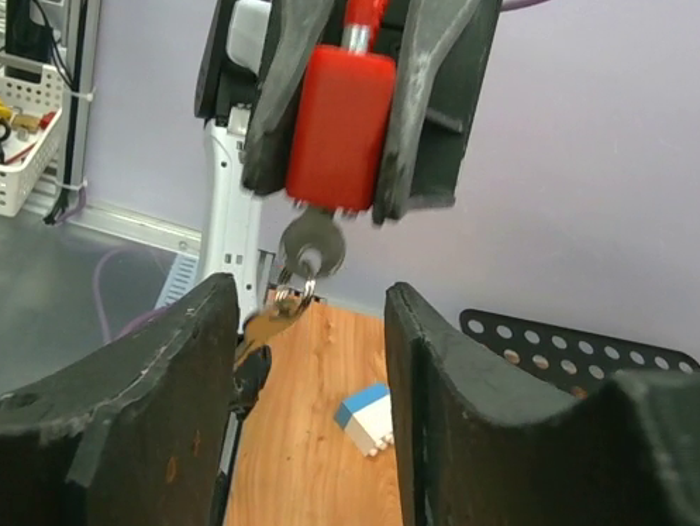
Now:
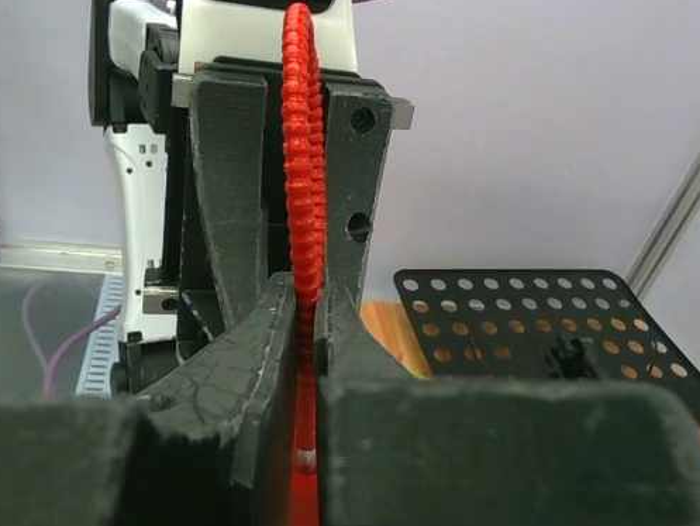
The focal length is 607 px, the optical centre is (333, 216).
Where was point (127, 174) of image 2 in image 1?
[221, 167]
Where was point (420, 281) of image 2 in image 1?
[486, 324]
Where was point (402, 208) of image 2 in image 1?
[481, 246]
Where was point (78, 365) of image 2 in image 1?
hidden
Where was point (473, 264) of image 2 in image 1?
[544, 319]
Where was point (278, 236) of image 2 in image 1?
moved
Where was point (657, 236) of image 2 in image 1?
out of view
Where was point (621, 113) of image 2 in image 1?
out of view
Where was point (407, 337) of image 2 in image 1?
hidden
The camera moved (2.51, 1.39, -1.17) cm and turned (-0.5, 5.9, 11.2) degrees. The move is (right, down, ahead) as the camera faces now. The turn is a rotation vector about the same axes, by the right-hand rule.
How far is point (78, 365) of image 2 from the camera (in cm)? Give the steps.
Match in image 1: hidden, so can't triangulate
Estimated depth ≈ 68.5 cm
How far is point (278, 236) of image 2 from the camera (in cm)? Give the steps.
Match in image 1: it moved, so can't triangulate
Estimated depth ≈ 18.1 cm
